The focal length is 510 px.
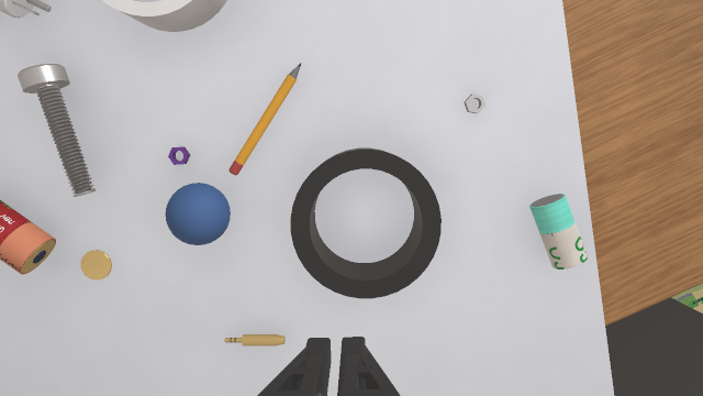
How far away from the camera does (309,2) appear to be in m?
0.37

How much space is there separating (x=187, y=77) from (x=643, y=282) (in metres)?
0.38

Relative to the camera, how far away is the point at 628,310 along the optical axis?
402 millimetres

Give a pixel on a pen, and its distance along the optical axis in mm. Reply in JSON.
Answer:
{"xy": [265, 121], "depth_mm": 376}

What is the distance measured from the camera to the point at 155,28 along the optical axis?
1.210 feet

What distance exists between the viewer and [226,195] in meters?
0.39

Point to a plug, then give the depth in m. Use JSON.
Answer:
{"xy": [258, 340], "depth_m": 0.395}

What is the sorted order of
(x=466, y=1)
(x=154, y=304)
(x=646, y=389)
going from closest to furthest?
(x=466, y=1), (x=154, y=304), (x=646, y=389)

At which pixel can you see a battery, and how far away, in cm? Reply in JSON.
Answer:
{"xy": [558, 231], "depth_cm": 36.7}

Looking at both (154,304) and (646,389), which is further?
(646,389)

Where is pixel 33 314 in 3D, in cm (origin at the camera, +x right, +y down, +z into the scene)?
(-25.0, 9.1, 40.2)

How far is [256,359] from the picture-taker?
1.331 ft

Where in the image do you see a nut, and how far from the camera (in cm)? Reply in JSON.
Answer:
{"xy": [480, 103], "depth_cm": 37.7}

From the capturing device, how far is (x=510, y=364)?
0.41 meters

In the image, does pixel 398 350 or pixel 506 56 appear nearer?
pixel 506 56

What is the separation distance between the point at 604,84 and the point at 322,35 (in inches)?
8.39

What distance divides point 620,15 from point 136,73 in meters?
0.36

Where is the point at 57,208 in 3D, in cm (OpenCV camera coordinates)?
(-22.5, 0.8, 39.3)

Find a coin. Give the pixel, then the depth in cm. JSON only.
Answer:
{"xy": [96, 264], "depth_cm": 39.5}

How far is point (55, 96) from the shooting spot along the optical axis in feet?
1.20

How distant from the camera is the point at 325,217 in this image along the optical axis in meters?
0.39

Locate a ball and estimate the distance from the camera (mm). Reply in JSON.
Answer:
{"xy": [198, 213], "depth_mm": 348}

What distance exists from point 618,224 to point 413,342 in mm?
183
